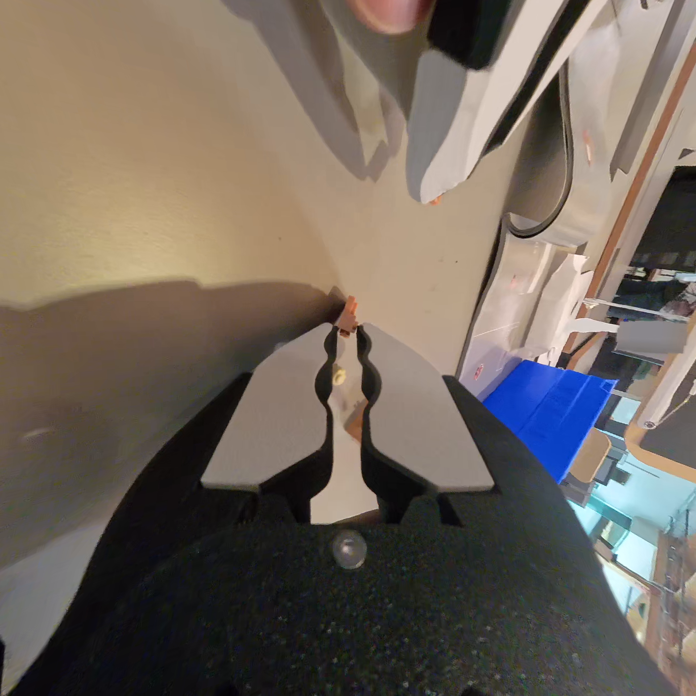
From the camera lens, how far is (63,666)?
40 mm

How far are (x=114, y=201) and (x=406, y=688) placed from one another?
0.115m

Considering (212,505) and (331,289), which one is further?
(331,289)

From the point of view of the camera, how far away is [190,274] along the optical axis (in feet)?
0.315

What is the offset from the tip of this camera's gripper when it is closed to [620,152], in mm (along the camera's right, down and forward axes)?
(344, -237, 224)

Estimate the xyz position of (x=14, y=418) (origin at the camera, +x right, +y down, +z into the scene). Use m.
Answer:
(-0.091, 0.019, 0.080)

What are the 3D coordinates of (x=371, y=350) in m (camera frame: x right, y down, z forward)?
(0.009, 0.001, 0.107)

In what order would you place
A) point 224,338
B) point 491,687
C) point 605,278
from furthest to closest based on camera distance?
point 605,278 > point 224,338 > point 491,687

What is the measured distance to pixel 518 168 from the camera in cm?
21.2

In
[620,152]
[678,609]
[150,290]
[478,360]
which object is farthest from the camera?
[678,609]

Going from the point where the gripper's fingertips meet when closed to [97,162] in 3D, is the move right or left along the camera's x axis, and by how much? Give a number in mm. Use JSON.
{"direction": "left", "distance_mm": 62}

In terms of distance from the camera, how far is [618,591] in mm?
4987

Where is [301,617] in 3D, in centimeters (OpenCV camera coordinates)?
(-0.7, 3.9, 4.2)

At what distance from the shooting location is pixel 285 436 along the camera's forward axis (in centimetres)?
7.4

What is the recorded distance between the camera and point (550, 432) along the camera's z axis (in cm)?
30.9

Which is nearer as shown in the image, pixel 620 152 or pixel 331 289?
pixel 331 289

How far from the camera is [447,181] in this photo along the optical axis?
9.6 cm

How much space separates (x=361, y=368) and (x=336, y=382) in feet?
0.088

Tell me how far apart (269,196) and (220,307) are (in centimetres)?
4.3

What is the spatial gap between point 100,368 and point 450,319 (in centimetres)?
21.1

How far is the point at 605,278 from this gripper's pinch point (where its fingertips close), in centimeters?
182.8

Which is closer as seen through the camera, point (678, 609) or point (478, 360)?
point (478, 360)

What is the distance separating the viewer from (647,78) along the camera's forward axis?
13.12 inches

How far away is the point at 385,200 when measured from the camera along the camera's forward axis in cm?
14.0

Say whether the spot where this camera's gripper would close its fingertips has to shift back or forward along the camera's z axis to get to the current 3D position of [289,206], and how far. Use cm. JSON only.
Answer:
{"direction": "back", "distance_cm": 3.4}

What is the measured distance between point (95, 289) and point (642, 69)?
0.523 meters
